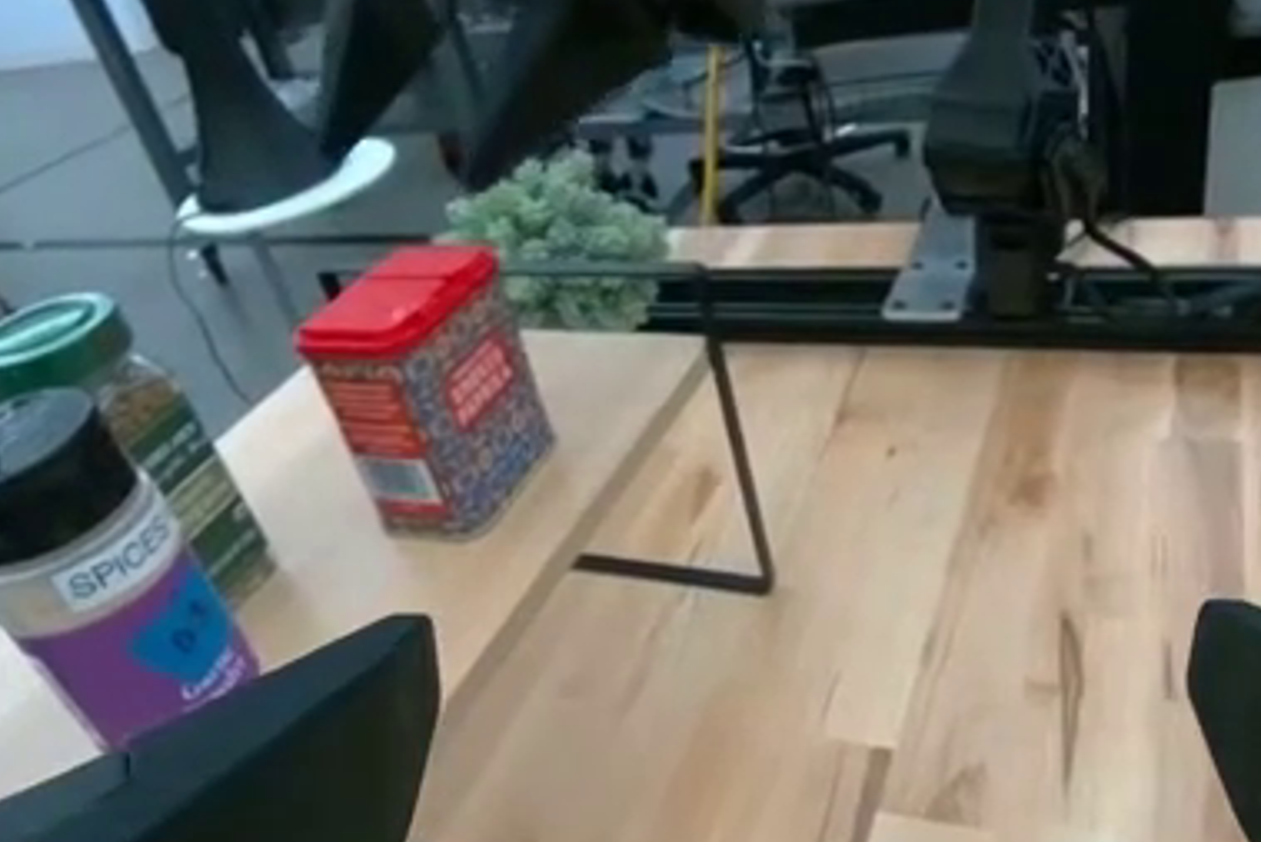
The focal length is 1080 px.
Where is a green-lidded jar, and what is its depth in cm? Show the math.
Location: (58, 344)
Endpoints: (10, 318), (258, 525)
Apparent span = √((258 - 10)² + (525 - 318)²) = 323 px
True span ≈ 9.7 cm
Distance = focal length · true span / apparent span = 1080 · 9.7 / 323 = 32.4 cm
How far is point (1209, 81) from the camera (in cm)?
97.8
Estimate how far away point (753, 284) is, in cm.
77.7
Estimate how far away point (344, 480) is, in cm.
41.8
